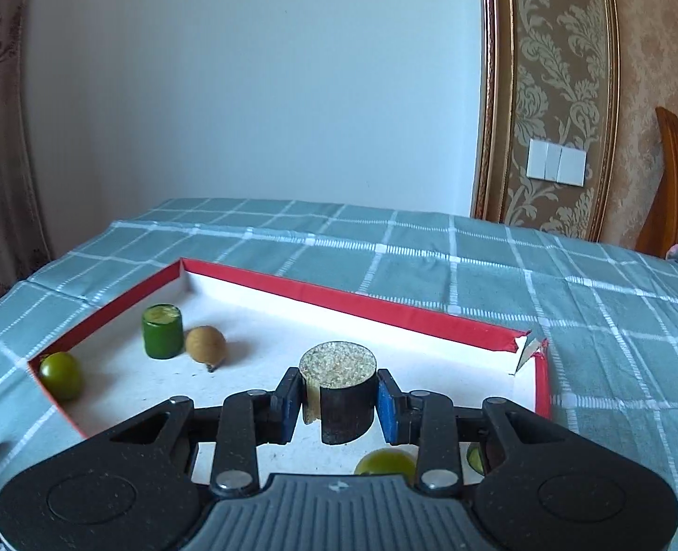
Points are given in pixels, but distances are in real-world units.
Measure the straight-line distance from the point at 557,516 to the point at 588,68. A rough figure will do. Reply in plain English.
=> approx 94 centimeters
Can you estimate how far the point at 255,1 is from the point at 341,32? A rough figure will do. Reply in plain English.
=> That's roughly 22 centimeters.
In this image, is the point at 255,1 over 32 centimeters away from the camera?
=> Yes.
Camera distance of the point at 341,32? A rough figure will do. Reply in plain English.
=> Roughly 64 centimeters from the viewpoint.
